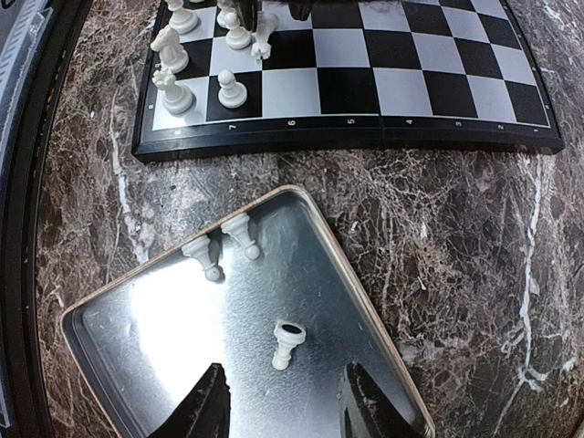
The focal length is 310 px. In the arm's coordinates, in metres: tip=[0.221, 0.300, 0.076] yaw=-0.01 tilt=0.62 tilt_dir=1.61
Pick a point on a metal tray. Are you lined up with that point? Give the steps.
Metal tray: pixel (147, 335)
Going straight down, the gripper lands at: (289, 342)
Gap right in the image ≈ -0.081 m
Gap up in the image ≈ -0.003 m
Image right, in the arm's axes = (cos(yaw), sin(yaw)) = (cos(-0.01), sin(-0.01)) = (1.000, -0.010)
Image up, in the arm's axes = (-sin(yaw), cos(yaw)) = (0.010, 1.000)
Move = gap right × image right + gap up × image up = -0.081 × (1.000, -0.010) + (-0.003) × (0.010, 1.000) = (-0.081, -0.002) m
Target = tip + move = (0.221, 0.300) + (-0.081, -0.002) = (0.140, 0.298) m
Distance to move = √((-0.081)² + (-0.002)²) = 0.081 m
Lined up (within 0.02 m)? 0.081 ≥ 0.02, so no
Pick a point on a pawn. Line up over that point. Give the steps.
Pawn: pixel (234, 91)
Going straight down, the gripper lands at: (289, 342)
Gap right in the image ≈ -0.027 m
Gap up in the image ≈ 0.129 m
Image right, in the arm's axes = (cos(yaw), sin(yaw)) = (cos(-0.01), sin(-0.01)) = (1.000, -0.010)
Image up, in the arm's axes = (-sin(yaw), cos(yaw)) = (0.010, 1.000)
Move = gap right × image right + gap up × image up = -0.027 × (1.000, -0.010) + 0.129 × (0.010, 1.000) = (-0.026, 0.129) m
Target = tip + move = (0.221, 0.300) + (-0.026, 0.129) = (0.195, 0.429) m
Distance to move = √((-0.026)² + 0.129²) = 0.132 m
Already lined up (within 0.02 m)? 0.132 ≥ 0.02, so no
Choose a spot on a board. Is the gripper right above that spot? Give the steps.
Board: pixel (444, 70)
Going straight down, the gripper lands at: (289, 342)
Gap right in the image ≈ 0.098 m
Gap up in the image ≈ 0.153 m
Image right, in the arm's axes = (cos(yaw), sin(yaw)) = (cos(-0.01), sin(-0.01)) = (1.000, -0.010)
Image up, in the arm's axes = (-sin(yaw), cos(yaw)) = (0.010, 1.000)
Move = gap right × image right + gap up × image up = 0.098 × (1.000, -0.010) + 0.153 × (0.010, 1.000) = (0.100, 0.152) m
Target = tip + move = (0.221, 0.300) + (0.100, 0.152) = (0.321, 0.452) m
Distance to move = √(0.100² + 0.152²) = 0.182 m
Lined up (within 0.02 m)? 0.182 ≥ 0.02, so no
